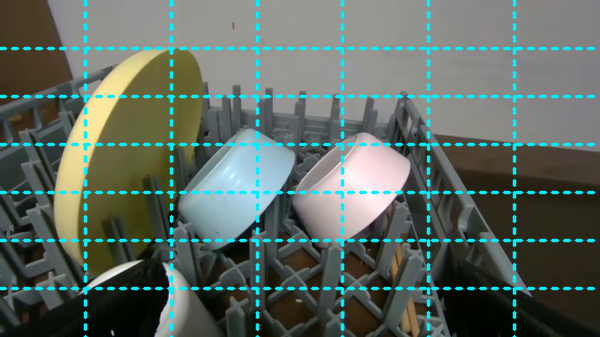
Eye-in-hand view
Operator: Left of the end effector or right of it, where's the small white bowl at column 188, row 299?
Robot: Left
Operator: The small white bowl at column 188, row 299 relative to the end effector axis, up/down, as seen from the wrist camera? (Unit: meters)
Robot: Down by 0.056 meters
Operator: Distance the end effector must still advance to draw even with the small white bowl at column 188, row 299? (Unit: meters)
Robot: 0.039 meters
